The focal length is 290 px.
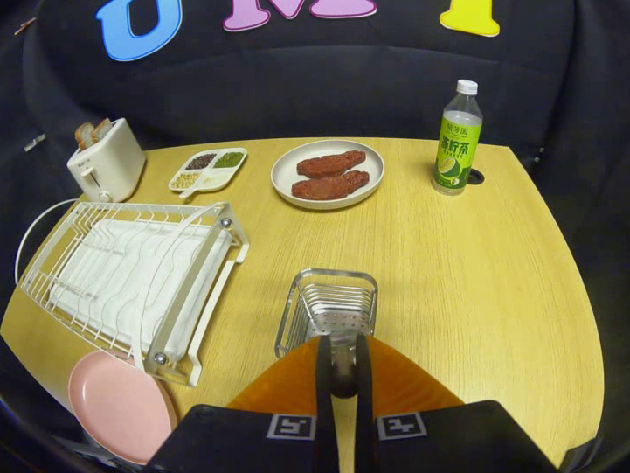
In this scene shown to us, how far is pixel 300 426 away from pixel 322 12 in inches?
28.57

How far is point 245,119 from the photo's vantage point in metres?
0.677

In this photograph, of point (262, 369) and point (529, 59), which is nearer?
point (262, 369)

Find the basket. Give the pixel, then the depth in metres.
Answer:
[328,310], 0.285 metres

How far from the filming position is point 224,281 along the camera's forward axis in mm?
359

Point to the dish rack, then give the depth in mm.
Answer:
(134, 280), 373 mm

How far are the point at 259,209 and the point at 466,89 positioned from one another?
38.6cm

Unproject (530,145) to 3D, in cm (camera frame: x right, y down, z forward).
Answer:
(64.0, -31.1, 63.8)

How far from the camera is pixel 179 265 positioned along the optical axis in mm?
385

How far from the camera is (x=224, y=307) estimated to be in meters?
0.347

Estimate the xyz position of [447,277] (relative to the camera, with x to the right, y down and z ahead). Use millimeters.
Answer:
(166, 61, 330)

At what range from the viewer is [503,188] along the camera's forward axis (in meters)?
0.428

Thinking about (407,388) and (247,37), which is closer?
(407,388)

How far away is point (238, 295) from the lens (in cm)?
35.5

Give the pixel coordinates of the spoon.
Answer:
(343, 371)

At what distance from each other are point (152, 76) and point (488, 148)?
2.926ft

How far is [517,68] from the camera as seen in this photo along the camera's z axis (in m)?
0.465

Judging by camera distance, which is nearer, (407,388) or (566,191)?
(407,388)

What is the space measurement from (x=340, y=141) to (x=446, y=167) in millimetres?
227

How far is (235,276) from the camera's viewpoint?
0.378 meters

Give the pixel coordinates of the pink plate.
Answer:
[119, 406]
